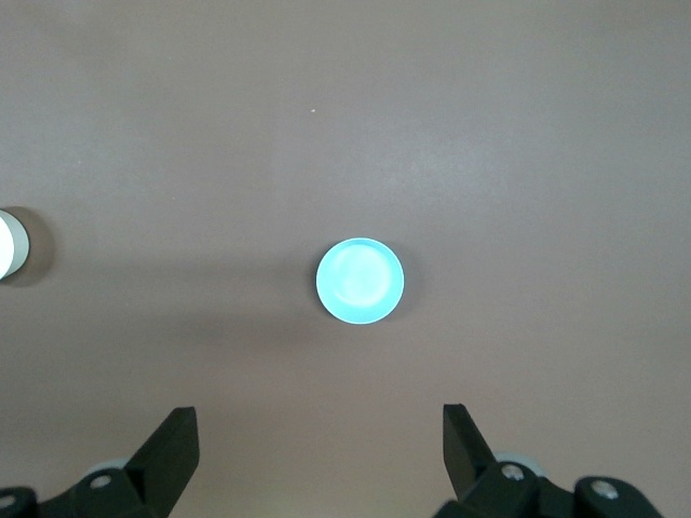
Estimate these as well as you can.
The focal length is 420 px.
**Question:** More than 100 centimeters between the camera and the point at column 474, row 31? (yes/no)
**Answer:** No

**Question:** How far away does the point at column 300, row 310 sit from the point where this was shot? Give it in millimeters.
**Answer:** Approximately 630 millimeters

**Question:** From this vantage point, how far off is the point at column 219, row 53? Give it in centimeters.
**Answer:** Approximately 58.4 centimeters

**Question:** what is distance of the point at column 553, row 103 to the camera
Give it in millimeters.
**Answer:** Approximately 586 millimeters

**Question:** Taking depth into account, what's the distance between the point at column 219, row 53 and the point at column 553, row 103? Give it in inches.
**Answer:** Approximately 18.7 inches

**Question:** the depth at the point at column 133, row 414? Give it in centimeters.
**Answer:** Approximately 65.4 centimeters

